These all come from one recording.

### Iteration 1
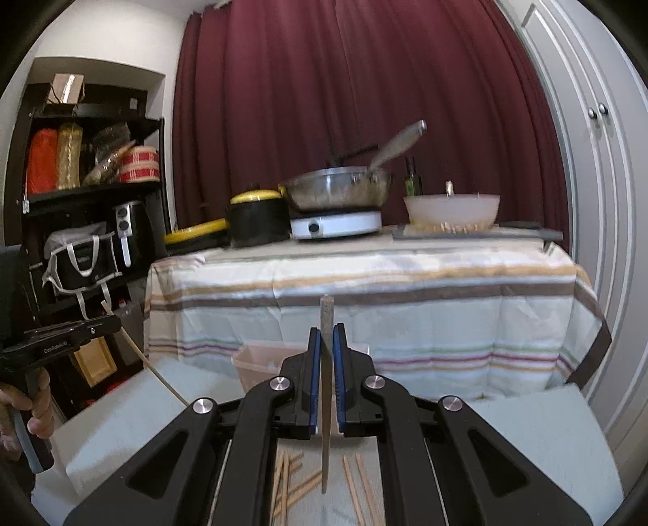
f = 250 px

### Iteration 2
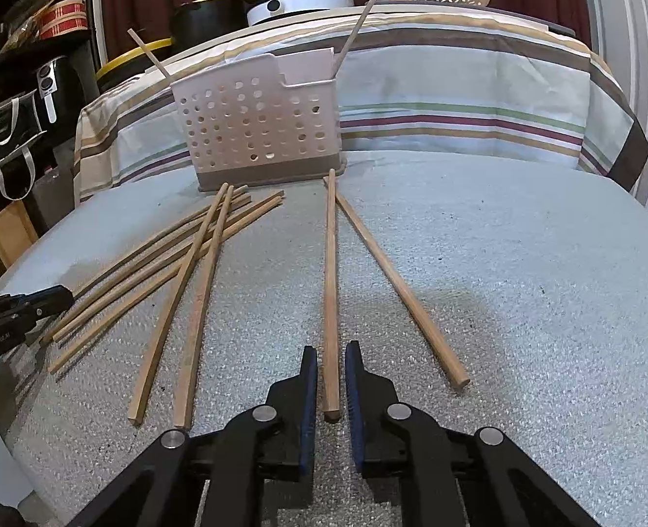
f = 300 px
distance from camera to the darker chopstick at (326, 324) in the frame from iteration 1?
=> 0.109 metres
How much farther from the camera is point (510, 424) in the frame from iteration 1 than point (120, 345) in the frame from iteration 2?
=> 0.099 metres
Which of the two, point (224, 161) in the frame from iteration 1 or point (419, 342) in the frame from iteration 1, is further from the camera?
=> point (224, 161) in the frame from iteration 1
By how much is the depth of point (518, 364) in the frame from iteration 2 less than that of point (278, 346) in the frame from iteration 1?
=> 0.253 metres
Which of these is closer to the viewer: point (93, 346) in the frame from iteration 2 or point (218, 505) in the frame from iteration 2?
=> point (218, 505) in the frame from iteration 2
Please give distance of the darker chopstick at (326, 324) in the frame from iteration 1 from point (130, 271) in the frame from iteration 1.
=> 1.086 metres
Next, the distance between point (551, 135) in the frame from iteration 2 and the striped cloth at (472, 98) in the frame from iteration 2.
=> 0.141 metres
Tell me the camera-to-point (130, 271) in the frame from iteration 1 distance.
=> 0.808 metres
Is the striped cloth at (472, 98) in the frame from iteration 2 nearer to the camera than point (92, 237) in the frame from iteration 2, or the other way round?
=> point (92, 237) in the frame from iteration 2
